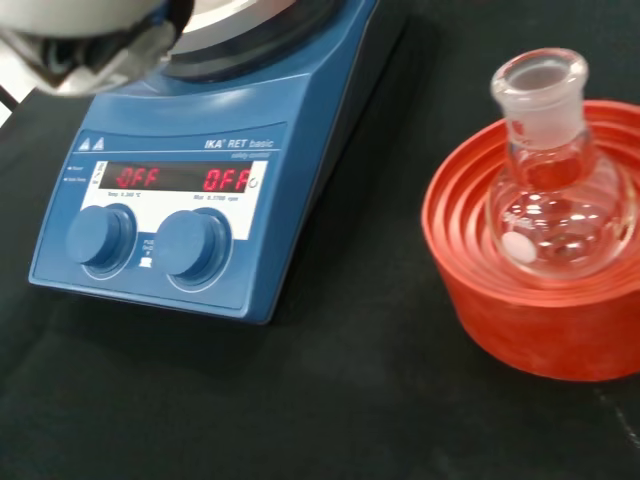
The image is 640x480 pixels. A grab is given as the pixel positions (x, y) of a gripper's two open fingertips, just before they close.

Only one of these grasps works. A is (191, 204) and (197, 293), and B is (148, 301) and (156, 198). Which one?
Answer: A

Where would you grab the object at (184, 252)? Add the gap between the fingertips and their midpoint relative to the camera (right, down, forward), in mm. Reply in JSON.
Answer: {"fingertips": [[175, 301], [203, 197]], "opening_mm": 52, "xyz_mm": [-62, 3, 285]}

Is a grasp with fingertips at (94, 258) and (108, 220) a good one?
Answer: No

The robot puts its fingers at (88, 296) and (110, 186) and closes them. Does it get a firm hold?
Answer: Yes

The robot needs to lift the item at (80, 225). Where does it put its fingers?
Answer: [[74, 285], [126, 191]]

